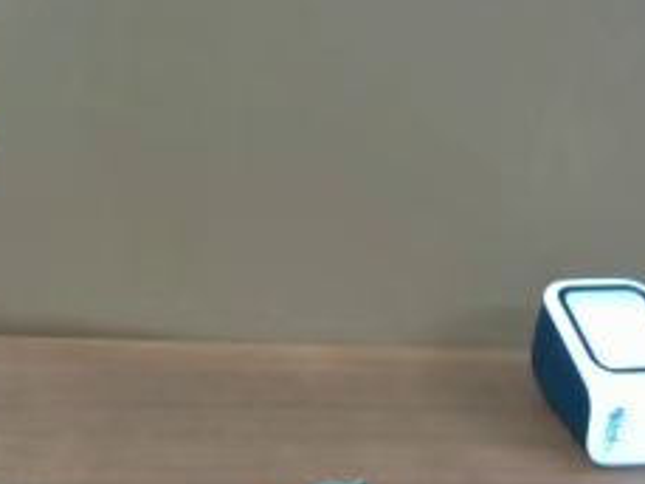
> At what distance from the camera does the surface at (635, 437) appear? Measure in cm.
67.2 cm
> Checking: how far is the surface at (612, 476) from my camera right now? Measure in cm.
66.7 cm
> Please report the distance between the lens and the surface at (215, 431). Measure in cm.
66.4 cm
> In three-dimensional space, how far apart are the surface at (502, 128) and the surface at (635, 437)? Measure in cm.
24.2 cm
> Q: distance between the surface at (215, 431) and the surface at (612, 476)? Measure in cm.
27.2 cm
> Can you measure the surface at (345, 125) to the surface at (437, 482)? Measure in cm.
27.2 cm
> Which is the far one, the surface at (522, 158) or the surface at (437, 482)?
the surface at (522, 158)
